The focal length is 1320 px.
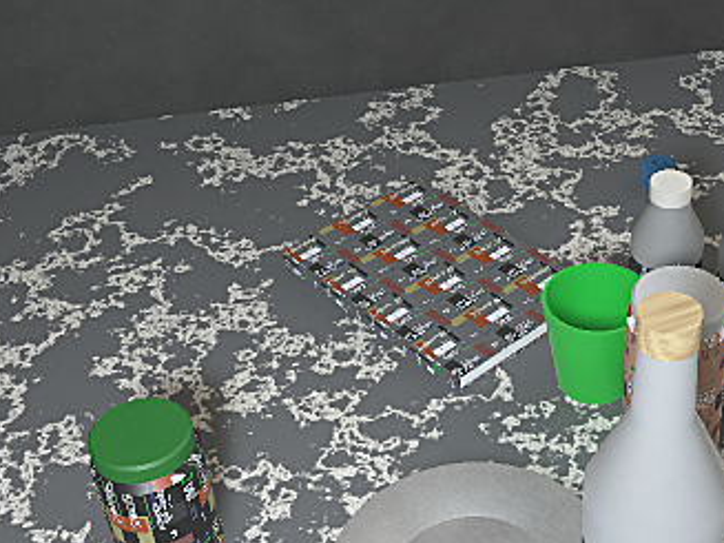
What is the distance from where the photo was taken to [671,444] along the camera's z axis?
2.030ft

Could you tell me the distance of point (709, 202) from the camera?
3.779 ft

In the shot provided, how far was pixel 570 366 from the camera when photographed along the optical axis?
94.9cm

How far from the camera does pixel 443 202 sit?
3.811 ft

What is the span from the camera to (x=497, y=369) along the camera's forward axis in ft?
3.31

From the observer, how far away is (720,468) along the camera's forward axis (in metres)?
0.64

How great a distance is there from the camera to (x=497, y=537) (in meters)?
0.88
